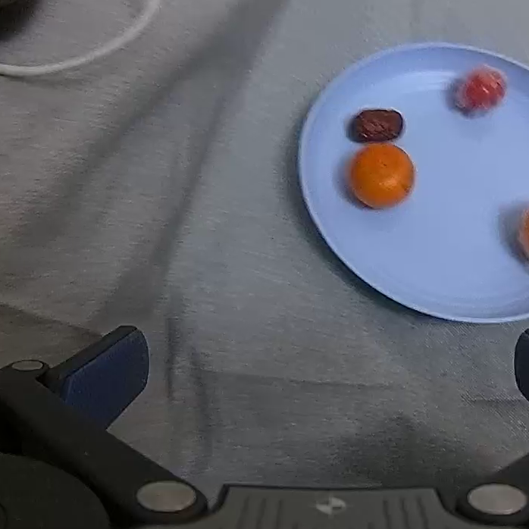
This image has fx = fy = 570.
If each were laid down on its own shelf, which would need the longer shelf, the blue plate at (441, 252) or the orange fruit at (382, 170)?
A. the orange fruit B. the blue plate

B

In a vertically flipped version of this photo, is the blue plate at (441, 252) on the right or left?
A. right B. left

A

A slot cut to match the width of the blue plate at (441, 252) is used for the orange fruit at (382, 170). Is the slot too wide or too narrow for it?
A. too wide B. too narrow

A

